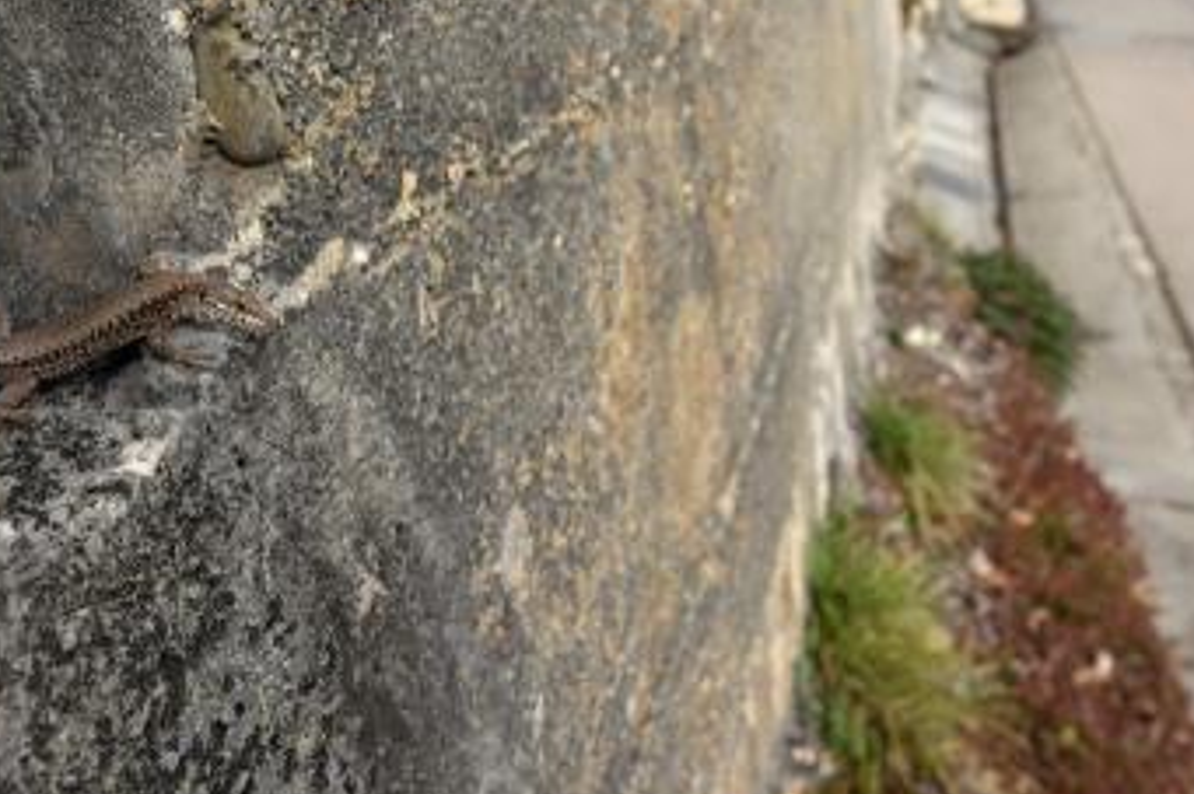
* **the grass tuft at pixel (887, 666) camera range:** 166 centimeters
